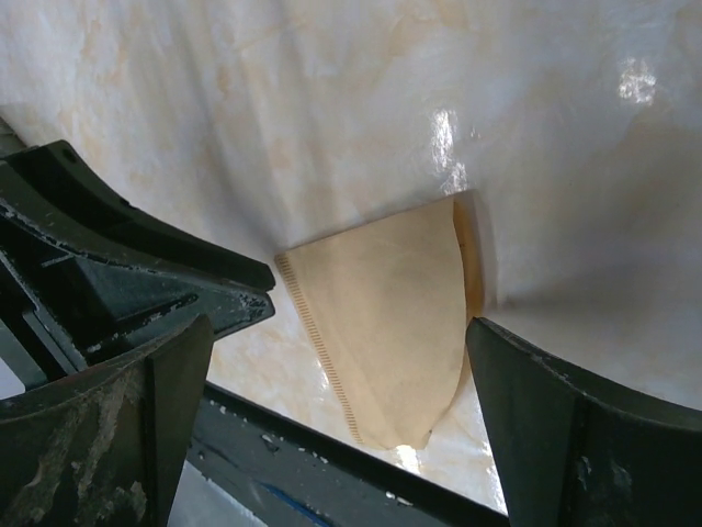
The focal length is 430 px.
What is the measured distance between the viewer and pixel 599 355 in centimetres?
13.1

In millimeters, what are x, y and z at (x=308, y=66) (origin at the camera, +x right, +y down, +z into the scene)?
(-17, -79, 169)

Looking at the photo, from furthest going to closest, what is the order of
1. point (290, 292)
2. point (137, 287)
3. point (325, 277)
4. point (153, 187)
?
point (153, 187) > point (290, 292) > point (325, 277) > point (137, 287)

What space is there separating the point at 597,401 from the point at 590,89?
0.077m

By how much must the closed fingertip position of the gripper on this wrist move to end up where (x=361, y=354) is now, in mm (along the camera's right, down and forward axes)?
(9, 22, 62)

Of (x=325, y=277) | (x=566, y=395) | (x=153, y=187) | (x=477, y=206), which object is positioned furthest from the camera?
(x=153, y=187)

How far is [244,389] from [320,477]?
3.42 inches

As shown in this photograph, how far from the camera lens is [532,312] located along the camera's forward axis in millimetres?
141

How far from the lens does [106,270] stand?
174mm

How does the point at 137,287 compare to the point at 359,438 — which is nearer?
the point at 137,287

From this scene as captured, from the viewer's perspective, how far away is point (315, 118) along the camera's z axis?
17.7 cm

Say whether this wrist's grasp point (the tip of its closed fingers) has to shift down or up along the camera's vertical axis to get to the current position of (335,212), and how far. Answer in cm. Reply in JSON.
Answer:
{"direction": "up", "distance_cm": 4.4}

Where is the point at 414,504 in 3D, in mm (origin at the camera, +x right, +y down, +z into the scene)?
(33, 125, 224)

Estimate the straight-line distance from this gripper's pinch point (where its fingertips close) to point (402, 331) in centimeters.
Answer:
4.6

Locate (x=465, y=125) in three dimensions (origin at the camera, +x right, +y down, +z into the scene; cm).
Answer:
(3.6, -4.4, 13.4)

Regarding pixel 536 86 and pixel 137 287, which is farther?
pixel 137 287

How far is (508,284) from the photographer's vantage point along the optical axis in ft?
0.472

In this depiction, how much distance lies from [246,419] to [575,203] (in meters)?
0.297

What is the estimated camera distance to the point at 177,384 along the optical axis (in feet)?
0.384

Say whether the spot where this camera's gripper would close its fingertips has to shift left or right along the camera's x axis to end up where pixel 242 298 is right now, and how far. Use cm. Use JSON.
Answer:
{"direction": "left", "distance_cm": 4.5}

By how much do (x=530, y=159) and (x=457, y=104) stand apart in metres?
0.029

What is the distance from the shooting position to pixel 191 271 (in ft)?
0.605

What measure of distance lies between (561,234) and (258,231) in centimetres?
15.6

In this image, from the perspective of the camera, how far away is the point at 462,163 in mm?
139

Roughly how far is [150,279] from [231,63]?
0.107 metres

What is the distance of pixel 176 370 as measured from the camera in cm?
11.6

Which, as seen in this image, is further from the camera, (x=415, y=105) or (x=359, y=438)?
(x=359, y=438)
